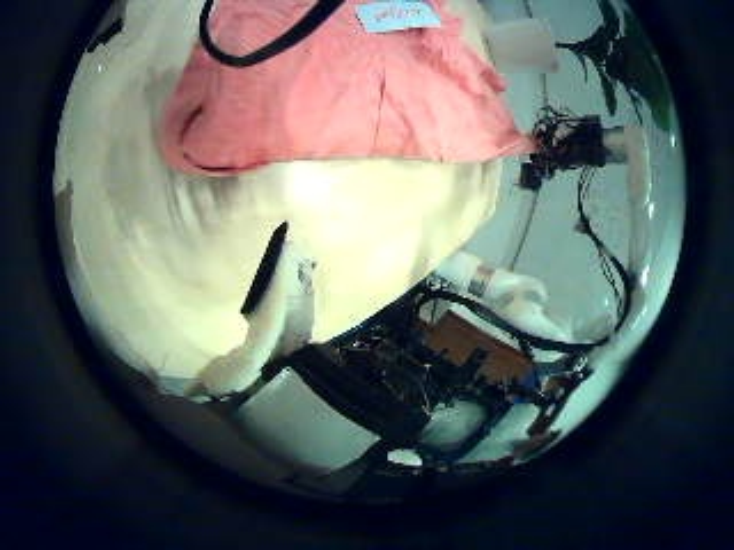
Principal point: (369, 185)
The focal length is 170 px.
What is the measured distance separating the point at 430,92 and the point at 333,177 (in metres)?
0.176

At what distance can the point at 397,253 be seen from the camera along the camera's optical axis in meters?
0.265

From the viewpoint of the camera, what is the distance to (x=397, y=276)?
0.282m

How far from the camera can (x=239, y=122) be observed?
0.104m

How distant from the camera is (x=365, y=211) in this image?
0.205 m

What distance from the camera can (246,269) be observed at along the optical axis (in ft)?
0.432

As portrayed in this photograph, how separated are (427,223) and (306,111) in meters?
0.262

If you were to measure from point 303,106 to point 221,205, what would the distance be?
10.5 centimetres

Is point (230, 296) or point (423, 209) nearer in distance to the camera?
point (230, 296)

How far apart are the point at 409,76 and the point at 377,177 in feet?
0.433

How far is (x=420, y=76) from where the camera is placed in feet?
0.660

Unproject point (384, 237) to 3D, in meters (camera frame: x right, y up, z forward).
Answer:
(0.020, -0.072, 0.235)

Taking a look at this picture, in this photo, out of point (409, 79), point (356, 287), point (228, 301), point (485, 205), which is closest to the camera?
point (228, 301)

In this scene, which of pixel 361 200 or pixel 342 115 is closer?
pixel 342 115

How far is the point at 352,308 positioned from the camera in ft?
0.757

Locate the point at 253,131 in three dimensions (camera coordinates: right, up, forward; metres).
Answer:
(-0.087, 0.040, 0.111)

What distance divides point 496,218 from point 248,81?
1345 mm

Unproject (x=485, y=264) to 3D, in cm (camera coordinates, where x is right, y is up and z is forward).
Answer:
(30.2, -20.7, 37.5)

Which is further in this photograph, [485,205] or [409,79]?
[485,205]

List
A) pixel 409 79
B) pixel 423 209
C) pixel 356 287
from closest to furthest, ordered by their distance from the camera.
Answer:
1. pixel 409 79
2. pixel 356 287
3. pixel 423 209

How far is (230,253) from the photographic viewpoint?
0.396ft

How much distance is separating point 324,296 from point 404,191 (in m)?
0.178

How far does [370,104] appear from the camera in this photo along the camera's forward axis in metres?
0.165
